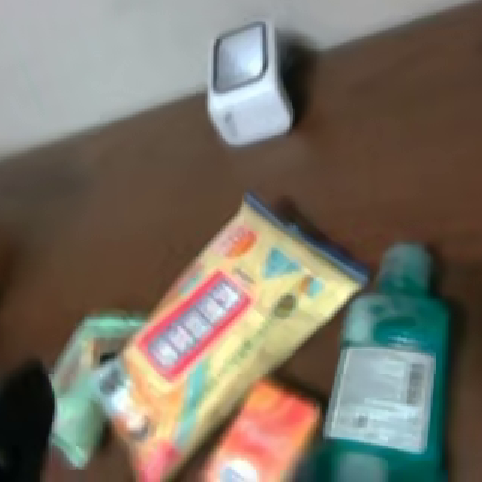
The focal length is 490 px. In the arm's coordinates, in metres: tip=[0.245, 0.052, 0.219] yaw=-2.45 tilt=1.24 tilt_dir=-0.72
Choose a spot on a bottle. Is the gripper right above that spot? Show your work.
Bottle: pixel (389, 370)
Going straight down, the gripper lands: below the picture
Offset right in the picture ≈ -0.022 m
Offset up in the picture ≈ 0.093 m
Picture right, in the arm's axes = (cos(yaw), sin(yaw)) = (cos(-2.45), sin(-2.45)) = (-0.770, -0.638)
Picture up, in the arm's axes = (-sin(yaw), cos(yaw)) = (0.638, -0.770)
Move = offset right × picture right + offset up × picture up = -0.022 × (-0.770, -0.638) + 0.093 × (0.638, -0.770) = (0.076, -0.058) m
Target = tip + move = (0.245, 0.052) + (0.076, -0.058) = (0.321, -0.006) m
Distance to move = √(0.076² + (-0.058)²) = 0.096 m
Lined up (within 0.02 m)? 0.096 ≥ 0.02, so no
